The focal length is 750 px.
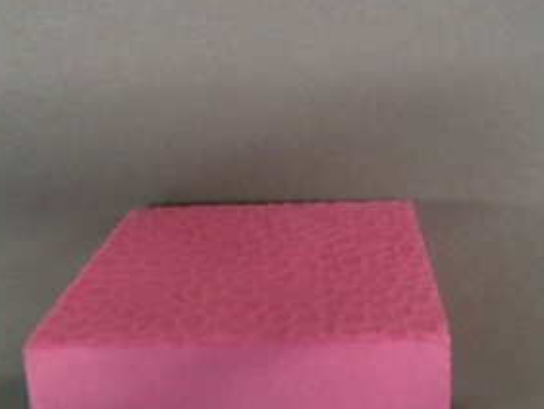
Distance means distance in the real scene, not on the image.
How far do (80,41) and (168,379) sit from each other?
0.081 m

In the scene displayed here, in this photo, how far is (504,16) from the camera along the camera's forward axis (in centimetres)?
14.4

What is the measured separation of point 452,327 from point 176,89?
79 millimetres

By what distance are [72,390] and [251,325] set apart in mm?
27

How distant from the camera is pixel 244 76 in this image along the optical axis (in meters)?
0.155

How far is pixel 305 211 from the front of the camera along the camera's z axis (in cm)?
15.8

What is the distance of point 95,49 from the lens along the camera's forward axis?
158mm

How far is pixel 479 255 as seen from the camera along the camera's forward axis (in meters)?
0.159

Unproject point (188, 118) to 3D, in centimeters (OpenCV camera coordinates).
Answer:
(-1.8, -1.8, 16.0)

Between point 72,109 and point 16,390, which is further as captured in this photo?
point 16,390

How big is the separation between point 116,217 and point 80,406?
64mm

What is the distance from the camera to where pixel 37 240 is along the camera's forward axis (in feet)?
0.570

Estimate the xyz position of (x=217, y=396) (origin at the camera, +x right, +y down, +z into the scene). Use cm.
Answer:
(-0.8, 2.7, 10.9)

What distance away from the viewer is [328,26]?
0.491 feet

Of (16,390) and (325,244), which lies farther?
(16,390)

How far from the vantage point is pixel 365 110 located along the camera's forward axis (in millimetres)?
153

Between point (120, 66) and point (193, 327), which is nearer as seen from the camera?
point (193, 327)

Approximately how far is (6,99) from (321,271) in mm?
83

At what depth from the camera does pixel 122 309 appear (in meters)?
0.119

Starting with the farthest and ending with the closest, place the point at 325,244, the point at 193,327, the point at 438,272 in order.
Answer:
the point at 438,272 → the point at 325,244 → the point at 193,327

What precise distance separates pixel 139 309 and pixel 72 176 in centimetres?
5.9

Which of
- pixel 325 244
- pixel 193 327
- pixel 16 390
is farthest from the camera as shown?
pixel 16 390

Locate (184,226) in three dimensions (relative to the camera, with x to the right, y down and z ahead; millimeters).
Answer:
(-18, 4, 155)
